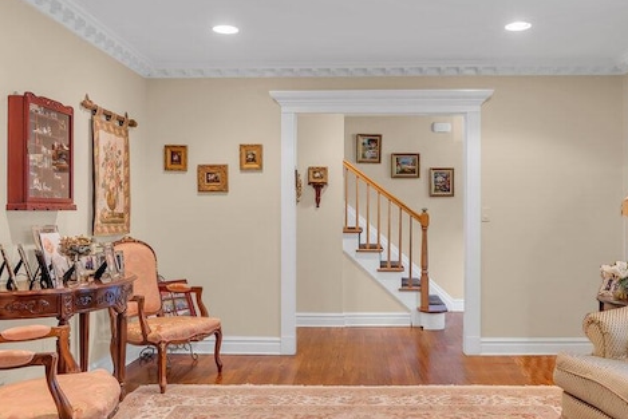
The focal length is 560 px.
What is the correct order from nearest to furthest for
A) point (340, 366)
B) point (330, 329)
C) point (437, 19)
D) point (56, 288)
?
1. point (56, 288)
2. point (437, 19)
3. point (340, 366)
4. point (330, 329)

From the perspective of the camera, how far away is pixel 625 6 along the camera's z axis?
3.56 m

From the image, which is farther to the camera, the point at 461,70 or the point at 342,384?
the point at 461,70

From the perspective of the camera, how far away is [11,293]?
111 inches

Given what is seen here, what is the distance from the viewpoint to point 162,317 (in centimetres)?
451

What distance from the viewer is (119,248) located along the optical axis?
444cm

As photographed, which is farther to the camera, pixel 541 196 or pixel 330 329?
pixel 330 329

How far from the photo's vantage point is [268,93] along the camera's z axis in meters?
5.13

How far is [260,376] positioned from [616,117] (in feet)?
12.6

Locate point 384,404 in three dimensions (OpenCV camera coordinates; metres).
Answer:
(0.47, 1.30, 3.70)

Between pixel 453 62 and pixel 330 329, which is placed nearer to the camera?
pixel 453 62

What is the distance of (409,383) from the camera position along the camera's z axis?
4209mm

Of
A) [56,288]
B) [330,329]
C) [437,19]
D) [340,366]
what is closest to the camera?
[56,288]

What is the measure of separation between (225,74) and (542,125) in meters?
2.90

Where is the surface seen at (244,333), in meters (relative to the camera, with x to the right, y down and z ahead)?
(-0.63, 1.14, 5.17)

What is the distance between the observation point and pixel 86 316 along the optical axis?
142 inches

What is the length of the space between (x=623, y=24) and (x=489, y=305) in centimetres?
252

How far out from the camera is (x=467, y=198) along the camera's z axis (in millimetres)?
4994

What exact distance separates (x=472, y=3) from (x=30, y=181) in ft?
9.58

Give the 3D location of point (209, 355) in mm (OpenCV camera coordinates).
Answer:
(-945, 1327, 5133)

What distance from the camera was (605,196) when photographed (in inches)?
193

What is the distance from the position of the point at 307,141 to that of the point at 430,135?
6.75ft

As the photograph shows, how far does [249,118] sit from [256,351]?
6.97 ft
